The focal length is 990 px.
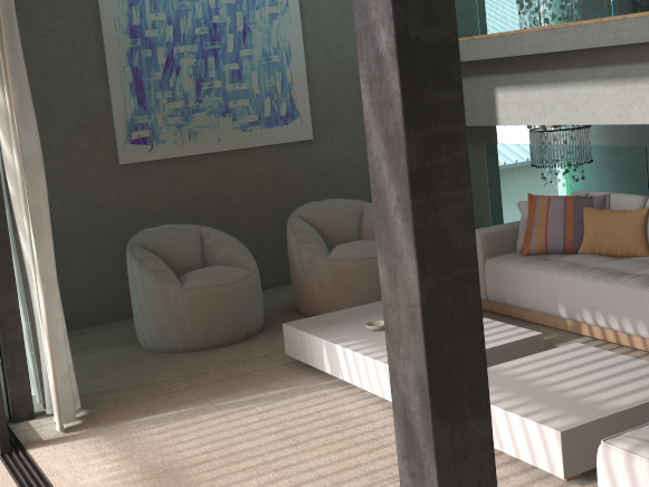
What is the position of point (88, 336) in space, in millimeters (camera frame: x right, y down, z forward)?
(-1767, 696, 7550)

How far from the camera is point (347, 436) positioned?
192 inches

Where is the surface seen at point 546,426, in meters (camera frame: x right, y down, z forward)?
(0.91, 0.74, 4.04)

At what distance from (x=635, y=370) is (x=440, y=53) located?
341cm

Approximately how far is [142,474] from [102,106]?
382cm

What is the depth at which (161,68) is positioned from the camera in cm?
790

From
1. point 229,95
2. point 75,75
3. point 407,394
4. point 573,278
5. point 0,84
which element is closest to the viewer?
point 407,394

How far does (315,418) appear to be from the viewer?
5.19 metres

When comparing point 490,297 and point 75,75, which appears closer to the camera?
point 490,297

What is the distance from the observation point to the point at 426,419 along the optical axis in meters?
1.64

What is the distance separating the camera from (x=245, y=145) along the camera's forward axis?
830 centimetres

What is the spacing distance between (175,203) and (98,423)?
2913 millimetres

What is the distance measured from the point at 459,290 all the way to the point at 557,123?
6353mm

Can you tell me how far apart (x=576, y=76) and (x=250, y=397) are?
142 inches

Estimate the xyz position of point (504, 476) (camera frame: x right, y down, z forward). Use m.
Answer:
(0.76, 0.98, 4.21)

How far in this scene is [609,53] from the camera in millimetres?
7055

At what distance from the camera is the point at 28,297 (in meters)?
5.72

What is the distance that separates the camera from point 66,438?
5.33m

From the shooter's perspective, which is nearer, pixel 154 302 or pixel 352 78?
pixel 154 302

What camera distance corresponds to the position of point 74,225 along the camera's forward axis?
7740 millimetres

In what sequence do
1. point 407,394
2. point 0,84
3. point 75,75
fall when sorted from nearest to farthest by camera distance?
1. point 407,394
2. point 0,84
3. point 75,75

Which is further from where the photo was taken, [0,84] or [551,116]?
[551,116]

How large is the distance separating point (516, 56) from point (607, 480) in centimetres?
517
